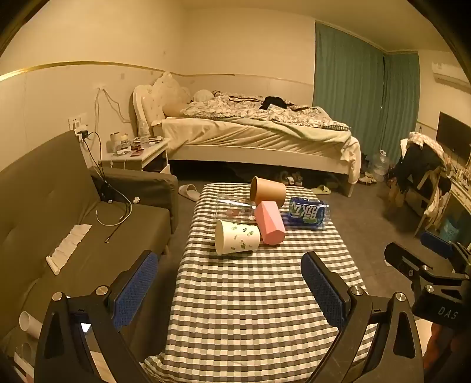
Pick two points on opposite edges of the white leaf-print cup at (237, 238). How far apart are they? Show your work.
Physical size: about 5.7 cm
Opposite edges: (237, 223), (237, 252)
Size in the image = 252 - 223 = 29 px
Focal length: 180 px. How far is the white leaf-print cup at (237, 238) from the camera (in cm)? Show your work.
Depth = focal length * physical size / size in the image = 180 * 5.7 / 29 = 35.4 cm
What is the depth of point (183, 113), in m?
1.490
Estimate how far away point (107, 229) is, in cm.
68.1
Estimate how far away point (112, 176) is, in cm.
82.2
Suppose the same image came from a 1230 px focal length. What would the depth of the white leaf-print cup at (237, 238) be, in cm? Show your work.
Depth = focal length * physical size / size in the image = 1230 * 5.7 / 29 = 241.8 cm
